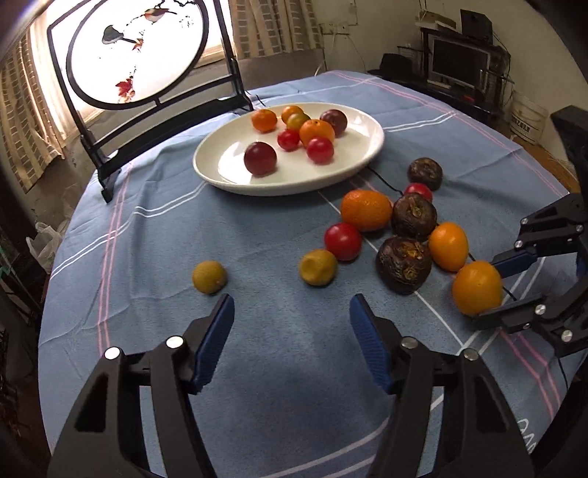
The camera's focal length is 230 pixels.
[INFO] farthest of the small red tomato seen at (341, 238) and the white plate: The white plate.
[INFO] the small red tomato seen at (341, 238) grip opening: 3.0 cm.
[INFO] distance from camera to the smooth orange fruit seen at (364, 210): 16.7 cm.
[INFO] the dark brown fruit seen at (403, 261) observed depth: 14.0 cm.
